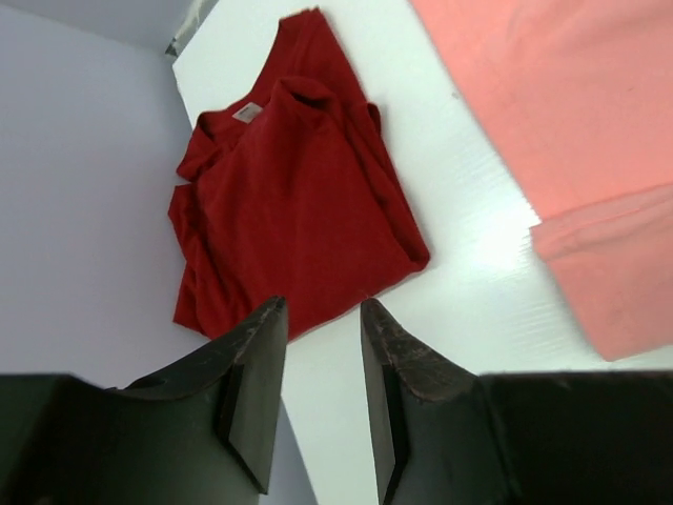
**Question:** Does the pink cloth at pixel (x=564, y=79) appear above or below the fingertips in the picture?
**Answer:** above

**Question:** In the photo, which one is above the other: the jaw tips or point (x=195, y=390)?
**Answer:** the jaw tips

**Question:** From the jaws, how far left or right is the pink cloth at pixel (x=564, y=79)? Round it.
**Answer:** 5 inches to the right

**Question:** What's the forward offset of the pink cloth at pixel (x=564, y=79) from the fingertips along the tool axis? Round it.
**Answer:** 6 inches

